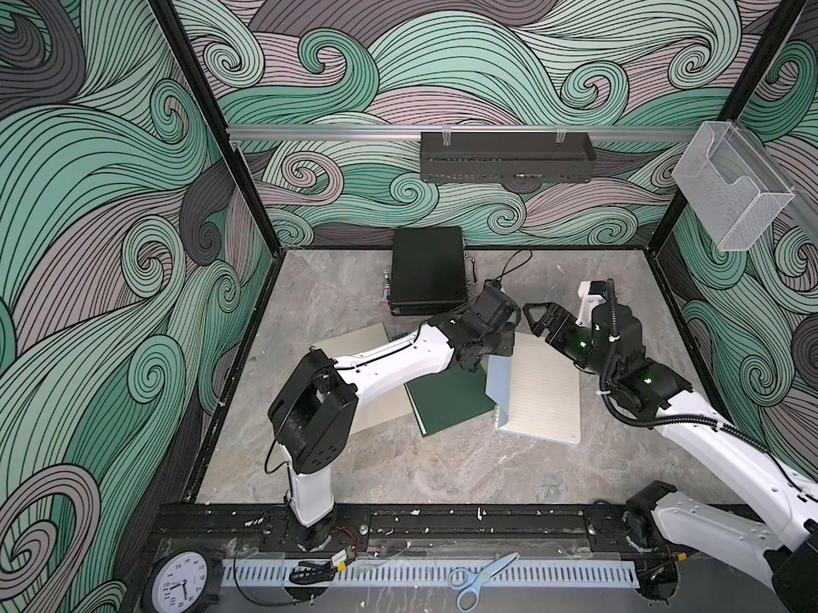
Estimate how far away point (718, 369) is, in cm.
99.0
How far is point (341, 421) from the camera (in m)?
0.460
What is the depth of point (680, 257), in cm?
115.0
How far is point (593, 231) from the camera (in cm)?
124.4
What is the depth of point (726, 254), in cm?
96.7
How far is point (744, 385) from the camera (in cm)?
90.7
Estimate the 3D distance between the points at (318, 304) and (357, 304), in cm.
10.6
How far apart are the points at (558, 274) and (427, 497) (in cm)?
69.4
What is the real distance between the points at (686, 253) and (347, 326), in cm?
96.5
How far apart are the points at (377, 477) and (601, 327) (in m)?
0.549
